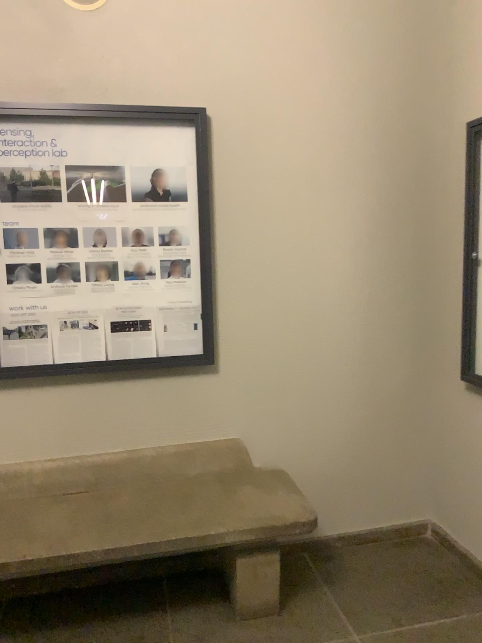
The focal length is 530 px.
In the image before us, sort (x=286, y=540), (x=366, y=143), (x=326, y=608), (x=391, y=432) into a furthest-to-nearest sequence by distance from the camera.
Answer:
(x=391, y=432), (x=366, y=143), (x=326, y=608), (x=286, y=540)

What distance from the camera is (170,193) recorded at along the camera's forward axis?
2.34m

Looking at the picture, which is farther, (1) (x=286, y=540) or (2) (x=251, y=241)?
(2) (x=251, y=241)

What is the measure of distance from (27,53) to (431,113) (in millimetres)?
1810

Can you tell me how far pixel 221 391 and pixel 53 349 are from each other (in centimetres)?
78

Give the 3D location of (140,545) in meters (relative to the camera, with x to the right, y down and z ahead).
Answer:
(-0.36, 0.83, 1.92)

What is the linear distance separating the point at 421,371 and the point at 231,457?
3.45 feet

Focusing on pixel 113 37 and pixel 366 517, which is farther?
pixel 366 517

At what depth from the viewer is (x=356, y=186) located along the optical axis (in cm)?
252

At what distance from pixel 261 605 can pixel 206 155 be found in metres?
1.91

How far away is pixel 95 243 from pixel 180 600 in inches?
62.0

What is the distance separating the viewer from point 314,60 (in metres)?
2.41

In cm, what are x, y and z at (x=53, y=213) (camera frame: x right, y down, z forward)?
(-79, -43, 225)

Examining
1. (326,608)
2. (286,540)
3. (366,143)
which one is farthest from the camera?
(366,143)

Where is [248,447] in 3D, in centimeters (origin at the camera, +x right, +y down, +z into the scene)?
(4, 63, 254)

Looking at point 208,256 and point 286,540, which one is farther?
point 208,256

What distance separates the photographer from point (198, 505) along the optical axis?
217cm

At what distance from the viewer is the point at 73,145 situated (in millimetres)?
2240

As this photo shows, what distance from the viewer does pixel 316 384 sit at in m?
2.58

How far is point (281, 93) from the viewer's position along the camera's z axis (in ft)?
7.88

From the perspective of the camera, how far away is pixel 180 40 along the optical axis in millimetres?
2287

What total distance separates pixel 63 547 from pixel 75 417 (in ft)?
1.98

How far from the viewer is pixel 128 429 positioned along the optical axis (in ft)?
7.93
